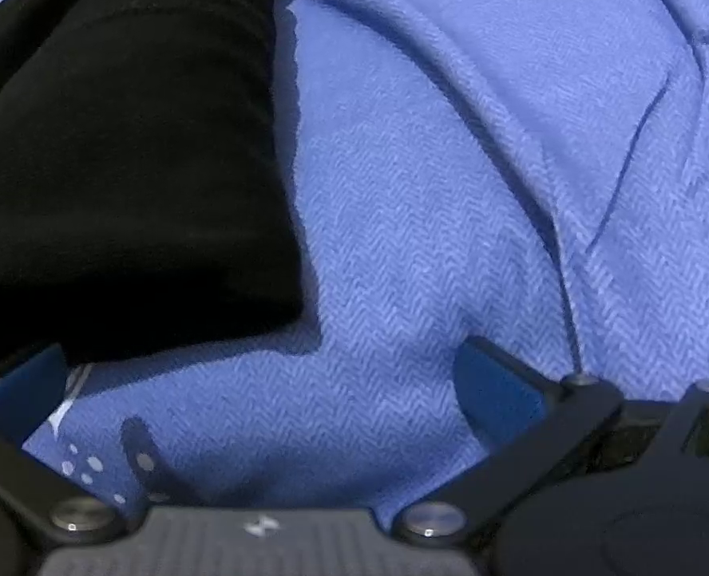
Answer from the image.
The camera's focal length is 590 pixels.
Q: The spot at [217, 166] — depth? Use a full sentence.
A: Along the camera's viewing axis, the spot at [217, 166] is 14.4 centimetres out.
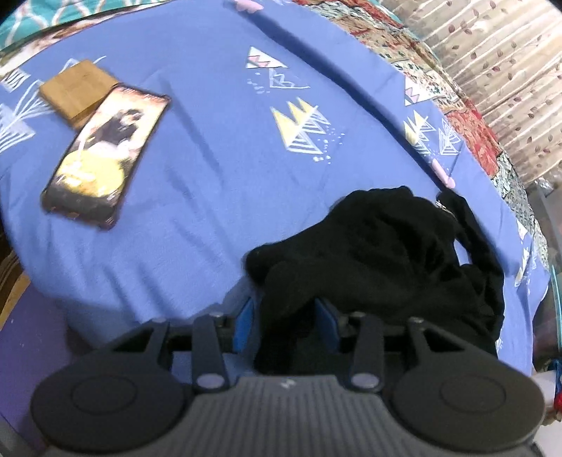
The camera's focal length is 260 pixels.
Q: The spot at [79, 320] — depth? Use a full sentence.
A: Along the camera's viewing axis, the spot at [79, 320] is 12.7 centimetres out.
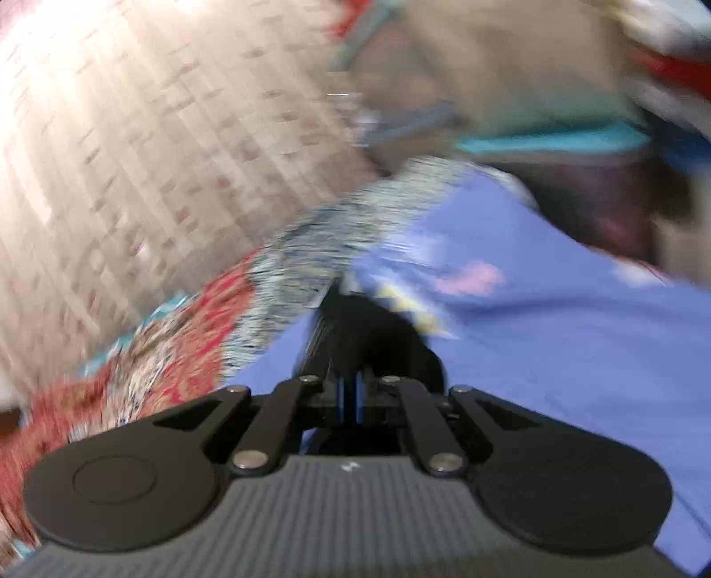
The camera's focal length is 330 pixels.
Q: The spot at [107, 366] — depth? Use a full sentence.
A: Along the camera's viewing axis, the spot at [107, 366] is 85.8 centimetres out.
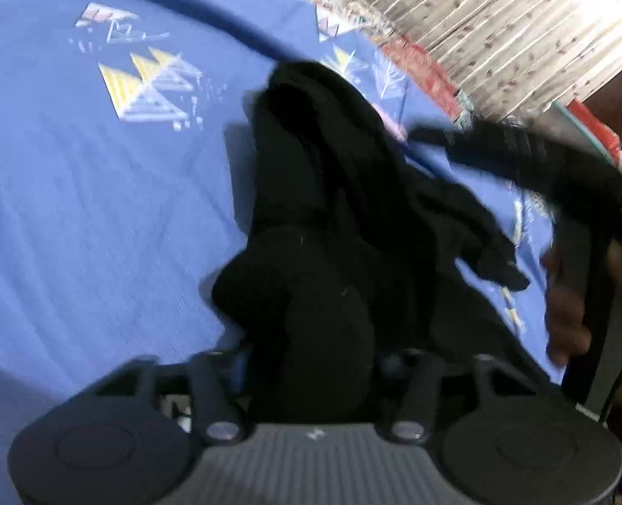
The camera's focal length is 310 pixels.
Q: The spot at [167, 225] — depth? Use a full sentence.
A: Along the camera's viewing axis, the spot at [167, 225] is 15.1 centimetres out.
